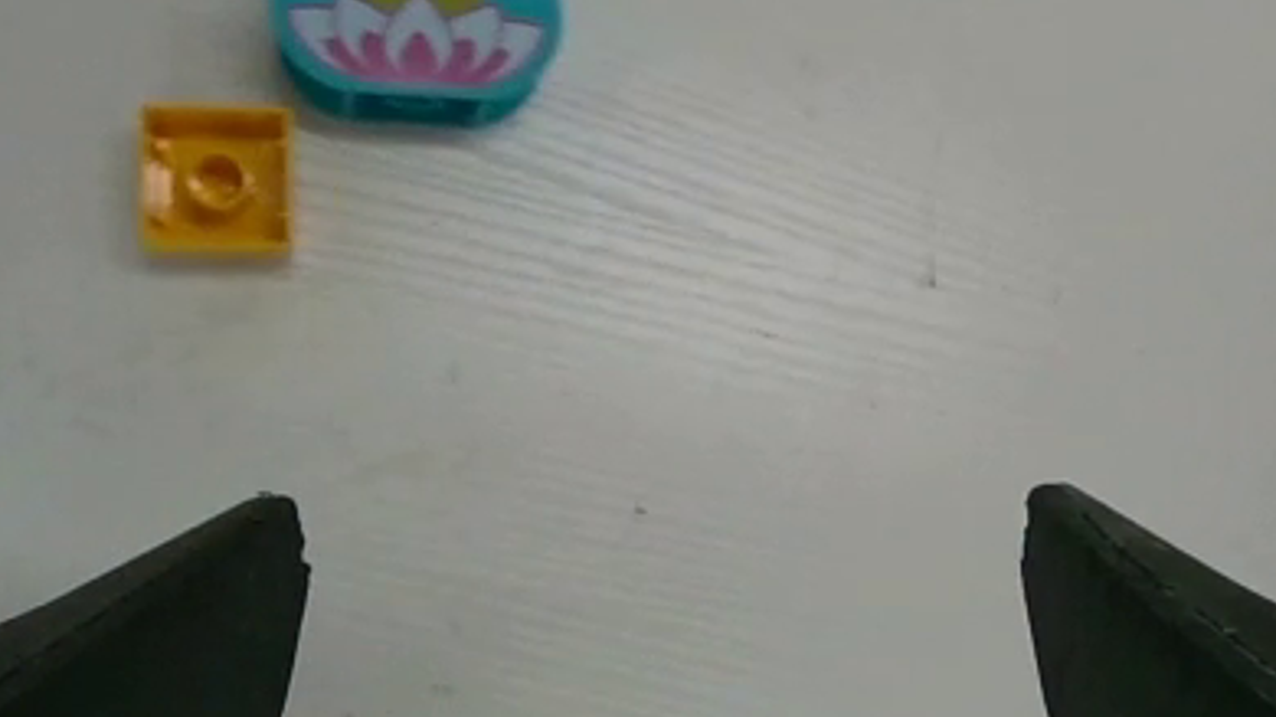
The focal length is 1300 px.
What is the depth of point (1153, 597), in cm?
10.6
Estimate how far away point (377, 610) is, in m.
0.307
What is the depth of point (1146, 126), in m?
0.369
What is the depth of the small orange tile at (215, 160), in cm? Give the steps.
True size ≈ 3.2 cm
Edges: (215, 106), (215, 253)
Size in pixels = 253 - 106 = 147 px
Depth = focal length × true size / size in pixels = 1300 × 3.2 / 147 = 28.3 cm
